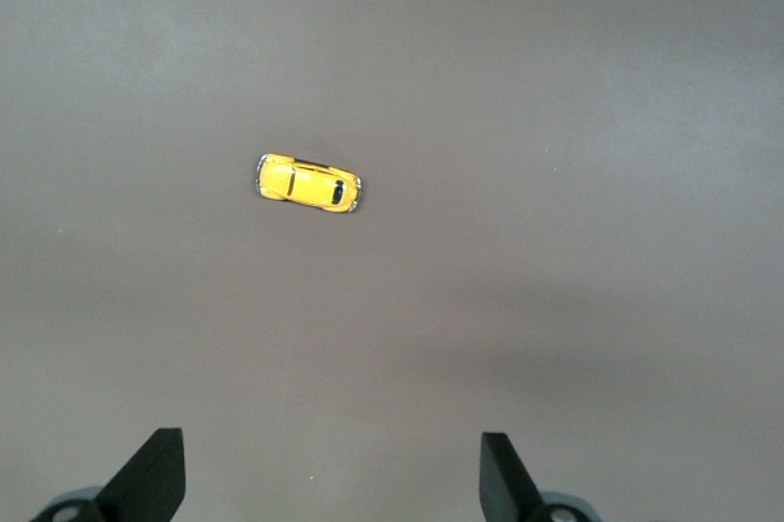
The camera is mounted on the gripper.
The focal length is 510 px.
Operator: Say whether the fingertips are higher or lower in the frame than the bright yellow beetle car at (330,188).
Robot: The fingertips are lower in the frame.
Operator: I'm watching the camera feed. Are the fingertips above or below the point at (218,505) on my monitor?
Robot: In the photo, the fingertips are above the point at (218,505).
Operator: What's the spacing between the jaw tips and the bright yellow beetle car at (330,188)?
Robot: Around 39.1 cm, I'd say.
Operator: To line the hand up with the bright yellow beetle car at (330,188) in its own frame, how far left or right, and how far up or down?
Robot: Shift 2.7 cm left and 9.0 cm up.
